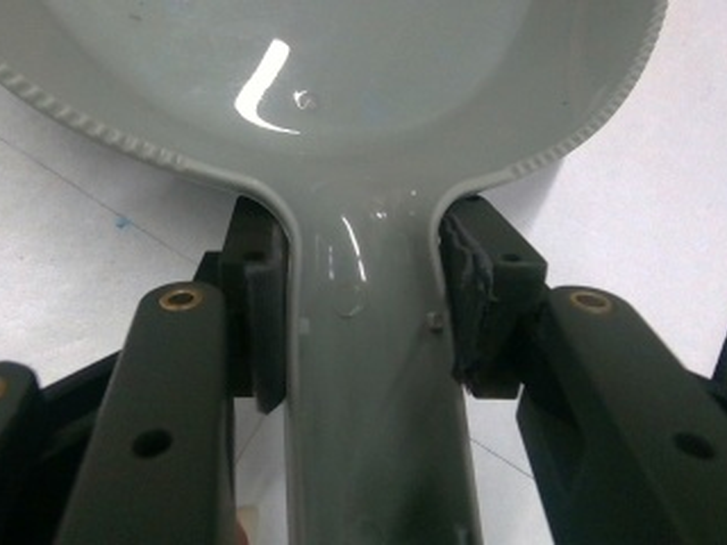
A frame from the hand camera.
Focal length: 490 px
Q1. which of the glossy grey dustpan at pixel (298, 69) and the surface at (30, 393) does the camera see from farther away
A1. glossy grey dustpan at pixel (298, 69)

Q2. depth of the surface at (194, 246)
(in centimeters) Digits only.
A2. 11.2

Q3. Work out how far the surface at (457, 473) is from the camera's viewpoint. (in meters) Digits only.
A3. 0.083

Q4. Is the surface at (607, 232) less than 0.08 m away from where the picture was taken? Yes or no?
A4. no

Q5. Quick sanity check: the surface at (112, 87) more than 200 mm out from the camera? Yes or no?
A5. no

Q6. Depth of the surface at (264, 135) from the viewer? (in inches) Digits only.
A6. 4.3

